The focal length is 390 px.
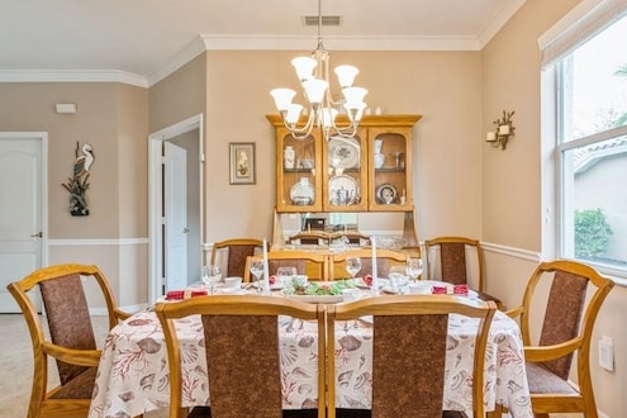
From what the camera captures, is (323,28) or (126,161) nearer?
(323,28)

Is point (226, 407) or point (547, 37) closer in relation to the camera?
point (226, 407)

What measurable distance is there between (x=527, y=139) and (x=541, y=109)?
258 mm

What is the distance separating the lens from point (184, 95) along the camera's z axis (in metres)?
4.15

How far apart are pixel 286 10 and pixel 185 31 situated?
102 centimetres

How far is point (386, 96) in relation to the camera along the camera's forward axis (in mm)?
3613

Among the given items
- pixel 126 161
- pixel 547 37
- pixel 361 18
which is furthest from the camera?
pixel 126 161

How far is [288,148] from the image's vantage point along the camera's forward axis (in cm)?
353

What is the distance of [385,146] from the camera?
3471 millimetres

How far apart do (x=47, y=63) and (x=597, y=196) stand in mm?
5253

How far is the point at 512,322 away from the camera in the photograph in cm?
142

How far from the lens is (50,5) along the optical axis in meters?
3.19

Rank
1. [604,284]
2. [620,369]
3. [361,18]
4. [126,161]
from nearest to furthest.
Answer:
[604,284] → [620,369] → [361,18] → [126,161]

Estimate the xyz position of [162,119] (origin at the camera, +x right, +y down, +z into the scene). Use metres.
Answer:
(-1.69, -1.01, 4.53)

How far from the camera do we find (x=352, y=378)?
1.32 meters

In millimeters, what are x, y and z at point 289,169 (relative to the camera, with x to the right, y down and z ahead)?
(-206, -362, 3535)

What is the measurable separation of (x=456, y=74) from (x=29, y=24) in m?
3.78

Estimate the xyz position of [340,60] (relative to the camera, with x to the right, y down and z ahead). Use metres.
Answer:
(0.26, -1.40, 3.64)

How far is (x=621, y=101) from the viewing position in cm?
190

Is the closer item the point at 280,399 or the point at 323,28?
the point at 280,399

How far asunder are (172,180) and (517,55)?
4.04 metres

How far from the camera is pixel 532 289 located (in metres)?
1.83

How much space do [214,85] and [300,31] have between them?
948 mm
